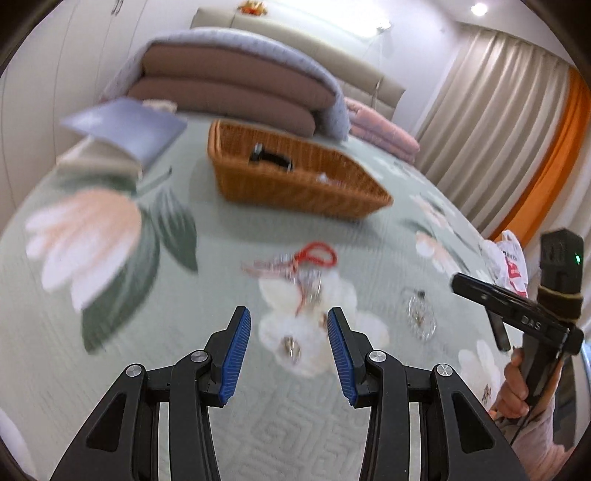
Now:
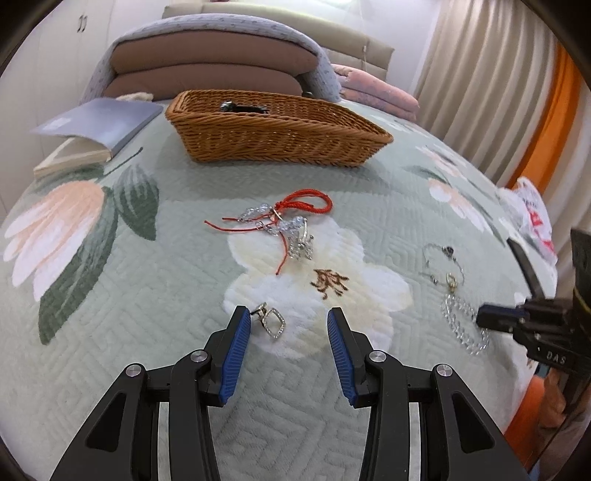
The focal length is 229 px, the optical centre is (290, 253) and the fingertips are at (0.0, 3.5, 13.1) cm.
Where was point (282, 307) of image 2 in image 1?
[298, 340]
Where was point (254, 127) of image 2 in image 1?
[283, 183]
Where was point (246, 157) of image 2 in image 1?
[270, 202]
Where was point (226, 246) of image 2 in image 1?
[257, 288]
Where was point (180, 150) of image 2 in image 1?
[210, 181]
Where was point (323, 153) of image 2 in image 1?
[333, 207]
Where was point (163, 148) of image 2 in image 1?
[193, 175]
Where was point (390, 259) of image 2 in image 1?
[376, 307]
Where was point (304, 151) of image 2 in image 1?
[317, 204]
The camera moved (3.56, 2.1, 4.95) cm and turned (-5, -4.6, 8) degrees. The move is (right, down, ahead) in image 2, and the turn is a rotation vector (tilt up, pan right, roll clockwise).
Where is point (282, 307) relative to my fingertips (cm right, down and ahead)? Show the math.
Match in image 1: (298, 340)
Lens distortion: small
Corrected for the turn = (298, 340) rotated by (5, 4.6, -8) degrees = (326, 315)
Shift in x = 326 - 282 = 44 px
Pixels from centre = 326 - 290 = 36 px
Depth = (focal length · move right - pixels from centre · move ahead) / shift = (229 · 3.56 - 36 · 4.95) / 44 = (815.24 - 178.2) / 44 = 637.04 / 44 = 14.5 cm
Right of the camera = (x - centre x) · depth / focal length = (282 - 290) · 14.5 / 229 = -0.5 cm
Down from the camera = (y - centre y) · depth / focal length = (307 - 253) · 14.5 / 229 = 3.4 cm
From the fingertips = (right, down, depth) - fingertips = (-0.5, 3.4, 14.5) - (0.0, 3.5, 13.1) = (-0.5, -0.1, 1.4) cm
If I closed now, would that point be between the fingertips? maybe
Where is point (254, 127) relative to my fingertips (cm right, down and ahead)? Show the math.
Match in image 1: (283, 183)
Lens distortion: too large to triangulate
Depth by eye ≈ 19.9 cm
Right of the camera ≈ -3.6 cm
Down from the camera ≈ -12.3 cm
From the fingertips = (right, down, depth) - fingertips = (-3.6, -12.3, 19.9) - (0.0, 3.5, 13.1) = (-3.6, -15.8, 6.8) cm
If I closed now, would that point be between the fingertips? no
